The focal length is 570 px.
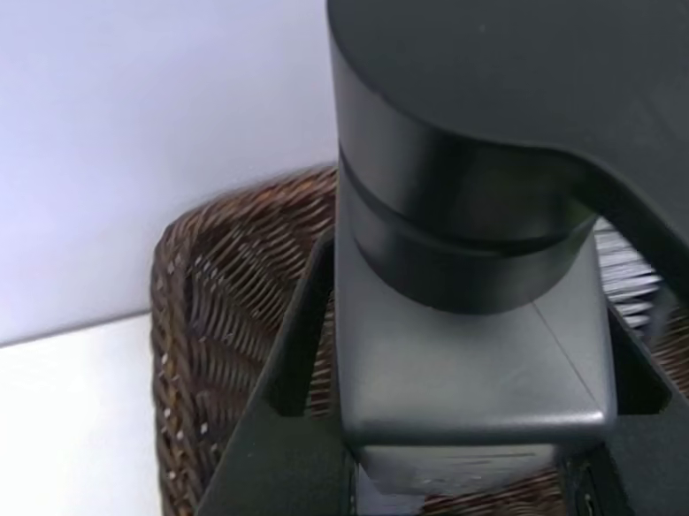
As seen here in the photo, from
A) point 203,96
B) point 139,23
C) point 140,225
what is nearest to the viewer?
point 139,23

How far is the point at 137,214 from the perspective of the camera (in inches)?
11.24

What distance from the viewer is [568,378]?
0.067 m

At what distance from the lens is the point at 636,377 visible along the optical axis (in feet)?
0.284

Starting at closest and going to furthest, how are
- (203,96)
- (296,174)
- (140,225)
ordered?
(203,96) → (296,174) → (140,225)

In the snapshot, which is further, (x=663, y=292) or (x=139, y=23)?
(x=663, y=292)

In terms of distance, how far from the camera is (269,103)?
0.235 m

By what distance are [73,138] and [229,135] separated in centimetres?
6.0

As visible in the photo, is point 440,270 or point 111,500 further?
point 111,500

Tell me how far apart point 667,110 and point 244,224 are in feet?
0.793

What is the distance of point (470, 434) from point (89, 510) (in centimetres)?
33.2

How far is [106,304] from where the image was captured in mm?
360

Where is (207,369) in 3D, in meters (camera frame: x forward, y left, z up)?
(0.258, 0.060, -0.050)

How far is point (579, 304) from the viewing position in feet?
0.229

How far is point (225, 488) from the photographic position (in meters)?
0.072

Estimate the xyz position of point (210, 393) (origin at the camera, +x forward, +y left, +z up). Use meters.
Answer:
(0.254, 0.058, -0.059)

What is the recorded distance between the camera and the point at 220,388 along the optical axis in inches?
10.36

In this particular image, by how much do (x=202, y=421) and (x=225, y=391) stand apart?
2.4 centimetres

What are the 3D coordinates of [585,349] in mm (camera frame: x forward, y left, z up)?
(68, -30, -11)

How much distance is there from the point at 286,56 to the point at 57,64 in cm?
7.9

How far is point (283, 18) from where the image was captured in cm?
20.2

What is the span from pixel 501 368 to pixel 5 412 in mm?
386

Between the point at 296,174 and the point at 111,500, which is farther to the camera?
the point at 111,500
